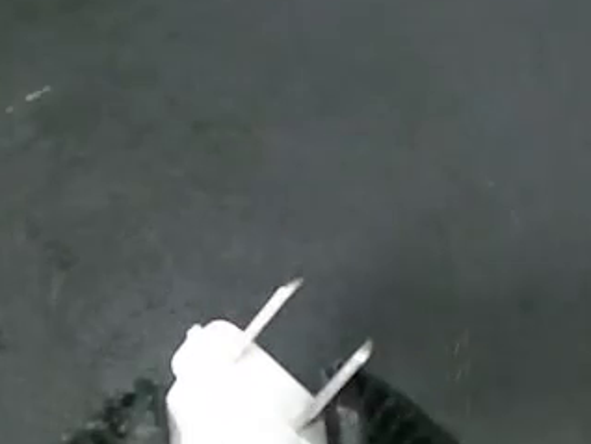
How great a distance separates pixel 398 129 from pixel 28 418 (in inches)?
3.77

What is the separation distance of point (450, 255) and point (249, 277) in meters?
0.039

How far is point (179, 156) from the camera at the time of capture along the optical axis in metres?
0.154

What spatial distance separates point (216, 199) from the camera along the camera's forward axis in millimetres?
157

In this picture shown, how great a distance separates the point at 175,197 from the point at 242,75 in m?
0.026

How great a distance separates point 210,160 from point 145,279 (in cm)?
2.7

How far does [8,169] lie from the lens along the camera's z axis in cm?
15.4

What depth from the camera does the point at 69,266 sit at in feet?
0.528

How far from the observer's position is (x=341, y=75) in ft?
0.492

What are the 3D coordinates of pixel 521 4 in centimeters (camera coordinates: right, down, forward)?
(3.8, -3.7, 14.7)

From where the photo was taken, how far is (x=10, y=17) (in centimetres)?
14.4

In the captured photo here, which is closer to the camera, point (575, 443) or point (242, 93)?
point (242, 93)

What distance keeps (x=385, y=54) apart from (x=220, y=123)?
0.103ft

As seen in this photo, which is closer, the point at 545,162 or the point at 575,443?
the point at 545,162

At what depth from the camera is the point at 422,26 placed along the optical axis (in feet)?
0.484

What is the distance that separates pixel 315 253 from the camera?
6.38 inches

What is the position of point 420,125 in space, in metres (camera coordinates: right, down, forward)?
(0.023, -0.017, 0.154)

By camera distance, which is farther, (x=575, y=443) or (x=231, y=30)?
(x=575, y=443)

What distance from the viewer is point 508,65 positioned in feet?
0.494

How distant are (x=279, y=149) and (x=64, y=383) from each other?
0.066m

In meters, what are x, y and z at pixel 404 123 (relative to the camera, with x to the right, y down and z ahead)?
(0.020, -0.018, 0.154)
